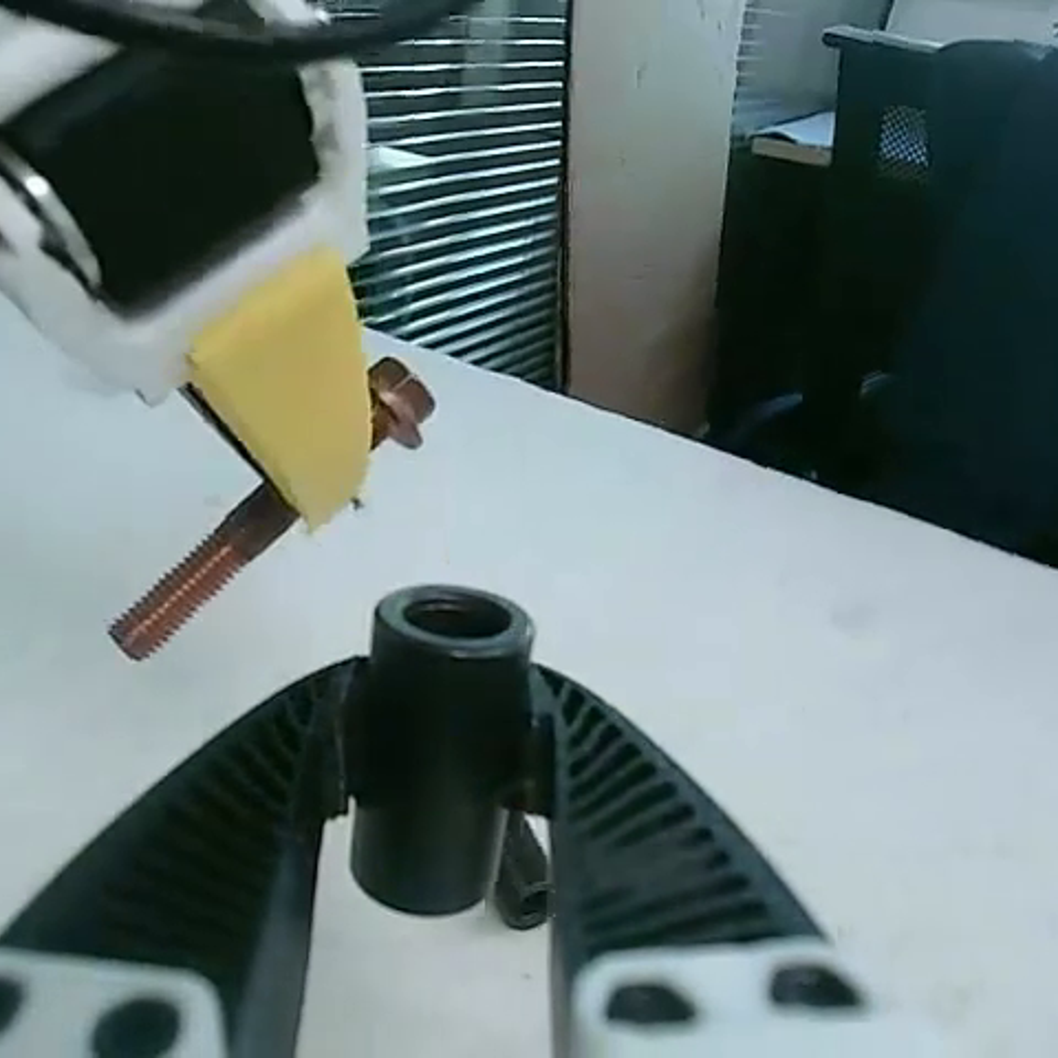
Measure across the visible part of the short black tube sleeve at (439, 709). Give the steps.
Actual size: about 4.4 cm
Opposite edges: (435, 916), (442, 585)
Apparent size = sqrt((442 - 435)^2 + (916 - 585)^2) = 331 px
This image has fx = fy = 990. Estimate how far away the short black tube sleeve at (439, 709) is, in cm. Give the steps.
Depth = focal length * actual size / apparent size = 990 * 4.4 / 331 = 13.2 cm
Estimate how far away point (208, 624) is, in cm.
36.3
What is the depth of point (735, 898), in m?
0.09
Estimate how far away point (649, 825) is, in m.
0.10
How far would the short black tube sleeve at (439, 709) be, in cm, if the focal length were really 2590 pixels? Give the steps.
Depth = focal length * actual size / apparent size = 2590 * 4.4 / 331 = 34.4 cm
